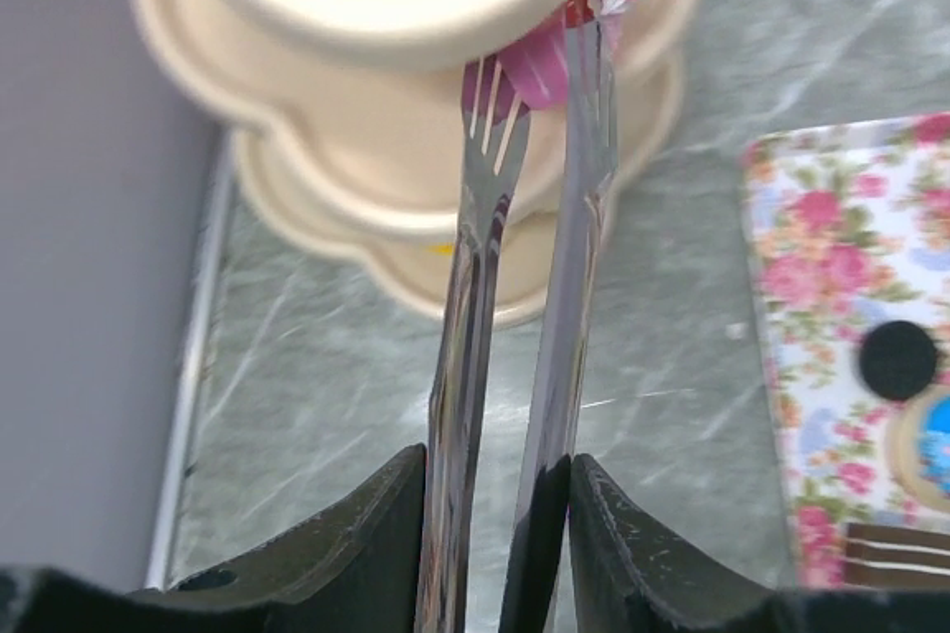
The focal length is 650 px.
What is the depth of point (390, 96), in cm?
27.7
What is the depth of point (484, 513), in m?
0.388
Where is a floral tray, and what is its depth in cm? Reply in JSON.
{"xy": [866, 236], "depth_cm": 39.0}
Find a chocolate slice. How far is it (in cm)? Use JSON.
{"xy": [902, 557], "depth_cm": 34.1}
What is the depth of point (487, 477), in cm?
39.0
